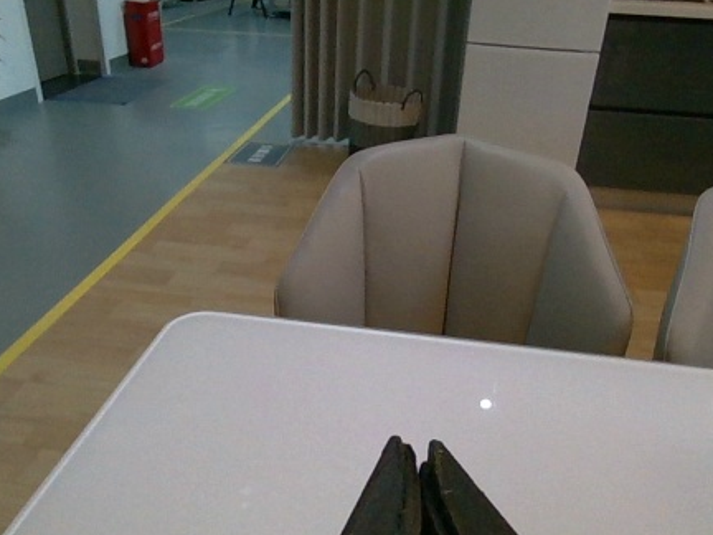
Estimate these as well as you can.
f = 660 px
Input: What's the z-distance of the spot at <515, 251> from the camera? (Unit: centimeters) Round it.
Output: About 86 cm from the camera.
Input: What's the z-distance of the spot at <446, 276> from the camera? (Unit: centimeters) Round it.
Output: About 88 cm from the camera.
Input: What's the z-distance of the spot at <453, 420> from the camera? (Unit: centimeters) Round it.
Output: About 67 cm from the camera.
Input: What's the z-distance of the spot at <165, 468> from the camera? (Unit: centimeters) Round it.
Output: About 59 cm from the camera.
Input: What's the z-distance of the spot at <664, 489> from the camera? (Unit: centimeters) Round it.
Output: About 58 cm from the camera.
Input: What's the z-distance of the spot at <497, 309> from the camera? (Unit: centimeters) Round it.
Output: About 88 cm from the camera.
